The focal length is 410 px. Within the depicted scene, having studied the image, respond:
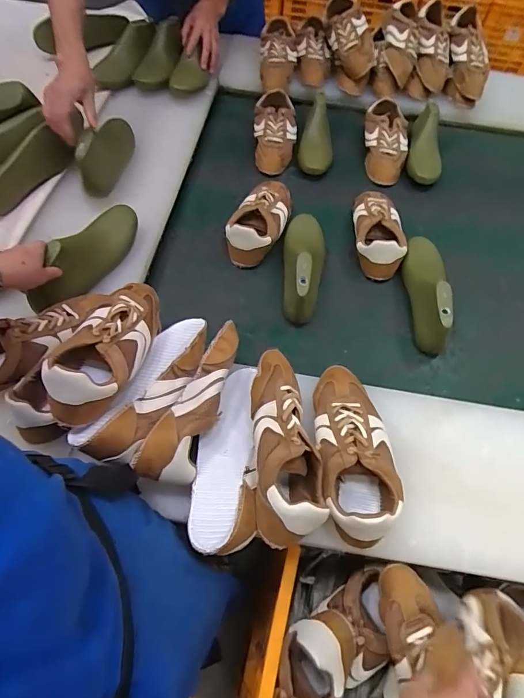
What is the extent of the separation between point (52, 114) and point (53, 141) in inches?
1.94

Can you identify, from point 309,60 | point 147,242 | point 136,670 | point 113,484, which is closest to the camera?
point 136,670

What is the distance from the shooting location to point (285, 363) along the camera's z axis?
592 mm

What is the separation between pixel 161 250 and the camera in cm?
82.2

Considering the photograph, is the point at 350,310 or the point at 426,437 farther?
the point at 350,310

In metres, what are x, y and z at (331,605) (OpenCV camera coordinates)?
(0.101, 0.371, 0.593)

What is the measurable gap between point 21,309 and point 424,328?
0.672 metres

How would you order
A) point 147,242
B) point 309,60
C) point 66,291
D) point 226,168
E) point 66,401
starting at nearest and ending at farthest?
1. point 66,401
2. point 66,291
3. point 147,242
4. point 226,168
5. point 309,60

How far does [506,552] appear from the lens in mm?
538

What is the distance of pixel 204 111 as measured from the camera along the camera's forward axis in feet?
3.353

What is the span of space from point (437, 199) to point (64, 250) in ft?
2.648

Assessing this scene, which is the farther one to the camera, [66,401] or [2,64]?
[2,64]

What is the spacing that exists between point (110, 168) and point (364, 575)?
886 mm

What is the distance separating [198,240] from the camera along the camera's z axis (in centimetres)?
83.6

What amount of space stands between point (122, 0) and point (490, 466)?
57.16 inches

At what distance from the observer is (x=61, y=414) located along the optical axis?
0.506m

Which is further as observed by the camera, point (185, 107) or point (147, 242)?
point (185, 107)

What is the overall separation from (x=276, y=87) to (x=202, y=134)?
249 millimetres

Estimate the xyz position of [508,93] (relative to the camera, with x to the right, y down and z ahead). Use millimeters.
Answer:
(675, -702, 1126)

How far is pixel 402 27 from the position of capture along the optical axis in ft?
3.551

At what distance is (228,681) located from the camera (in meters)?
1.087

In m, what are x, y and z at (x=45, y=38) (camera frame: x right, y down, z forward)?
(-0.531, -0.765, 1.008)

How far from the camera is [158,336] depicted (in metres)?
0.652
